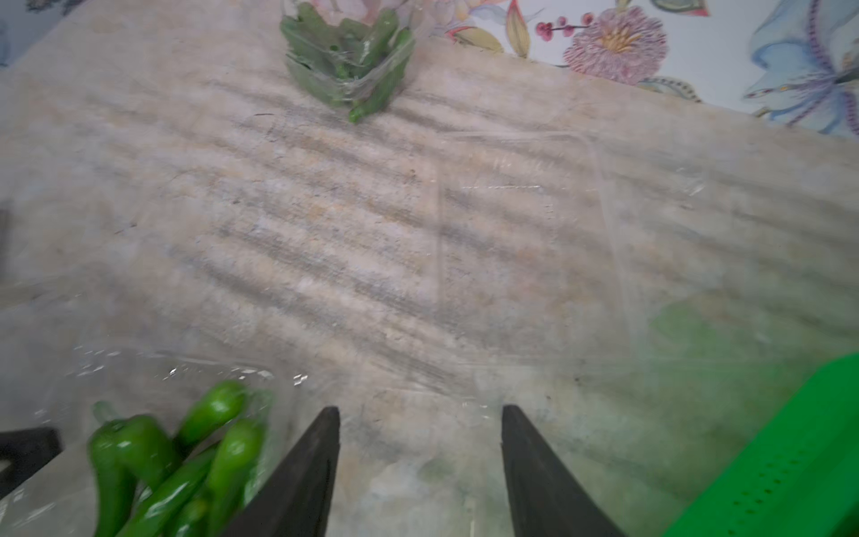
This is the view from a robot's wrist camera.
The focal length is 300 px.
end effector tip to the slim green pepper at (150, 457) distance: 0.191 metres
